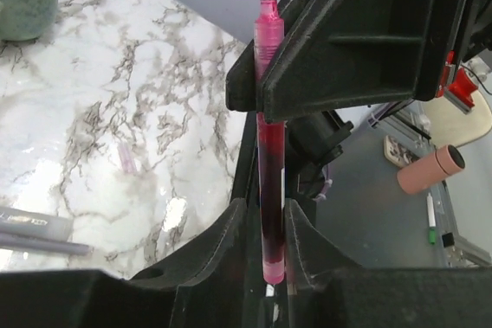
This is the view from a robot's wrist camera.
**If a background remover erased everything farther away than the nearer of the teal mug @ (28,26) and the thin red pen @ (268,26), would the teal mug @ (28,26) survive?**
no

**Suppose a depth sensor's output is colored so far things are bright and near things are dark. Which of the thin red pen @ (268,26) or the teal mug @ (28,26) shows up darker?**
the thin red pen

